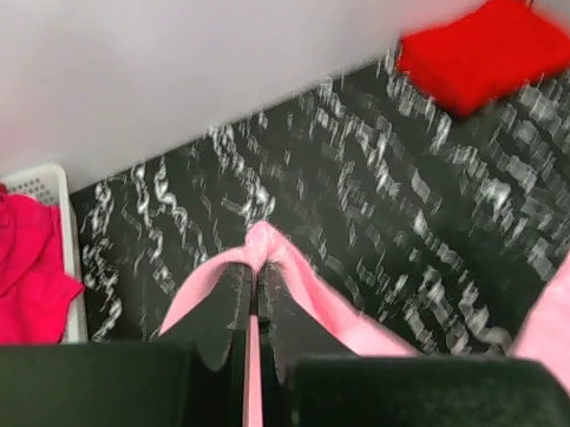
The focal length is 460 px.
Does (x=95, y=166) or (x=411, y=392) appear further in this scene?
(x=95, y=166)

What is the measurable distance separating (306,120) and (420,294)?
0.37m

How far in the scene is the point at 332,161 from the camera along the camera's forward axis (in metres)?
0.78

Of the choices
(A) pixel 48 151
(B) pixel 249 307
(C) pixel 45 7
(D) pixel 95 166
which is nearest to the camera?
(B) pixel 249 307

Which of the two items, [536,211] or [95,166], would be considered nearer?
[536,211]

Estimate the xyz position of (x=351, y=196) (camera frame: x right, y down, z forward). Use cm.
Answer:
(10.4, -2.7, 73.6)

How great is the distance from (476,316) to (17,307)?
0.60 metres

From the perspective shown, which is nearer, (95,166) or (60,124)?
(60,124)

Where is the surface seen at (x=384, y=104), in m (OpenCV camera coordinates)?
(0.176, -0.195, 0.826)

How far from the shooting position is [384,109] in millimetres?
820

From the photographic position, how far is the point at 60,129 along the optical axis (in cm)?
71.0

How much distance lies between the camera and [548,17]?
869 mm

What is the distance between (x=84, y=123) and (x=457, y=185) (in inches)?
23.48

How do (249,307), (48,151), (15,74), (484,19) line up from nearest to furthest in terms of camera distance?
1. (249,307)
2. (15,74)
3. (48,151)
4. (484,19)

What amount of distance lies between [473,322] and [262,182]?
382 mm

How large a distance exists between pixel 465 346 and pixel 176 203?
0.49 meters

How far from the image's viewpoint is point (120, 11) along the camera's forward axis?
1.999 ft

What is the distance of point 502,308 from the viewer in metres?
0.62

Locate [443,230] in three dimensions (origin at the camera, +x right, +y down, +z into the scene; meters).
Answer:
(0.231, 0.025, 0.684)

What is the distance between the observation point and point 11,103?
640 millimetres

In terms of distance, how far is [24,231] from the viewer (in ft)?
2.10

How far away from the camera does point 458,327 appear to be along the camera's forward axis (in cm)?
61.1

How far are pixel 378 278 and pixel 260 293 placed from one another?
570 millimetres
